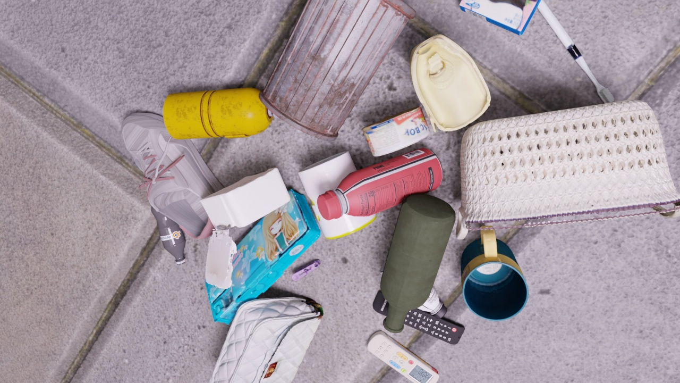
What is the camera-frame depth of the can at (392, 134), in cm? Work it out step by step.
Edge pixels: (368, 143), (427, 121)
Actual size across the view ≈ 8.7 cm
Size in the image = √((427 - 368)² + (143 - 121)²) = 63 px
Focal length ≈ 490 px
Distance from the camera = focal length × actual size / size in the image = 490 × 8.7 / 63 = 67.7 cm
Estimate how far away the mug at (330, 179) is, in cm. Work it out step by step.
Edge pixels: (321, 160), (352, 233)
Actual size across the view ≈ 11.5 cm
Size in the image = √((352 - 321)² + (233 - 160)²) = 79 px
Distance from the camera = focal length × actual size / size in the image = 490 × 11.5 / 79 = 71.3 cm
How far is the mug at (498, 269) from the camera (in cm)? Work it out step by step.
Edge pixels: (493, 229), (493, 320)
Actual size across the view ≈ 12.6 cm
Size in the image = 320 - 229 = 91 px
Distance from the camera = focal length × actual size / size in the image = 490 × 12.6 / 91 = 67.8 cm
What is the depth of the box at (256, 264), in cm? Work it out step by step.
Edge pixels: (310, 206), (210, 308)
Actual size across the view ≈ 22.2 cm
Size in the image = √((310 - 210)² + (308 - 206)²) = 143 px
Distance from the camera = focal length × actual size / size in the image = 490 × 22.2 / 143 = 76.1 cm
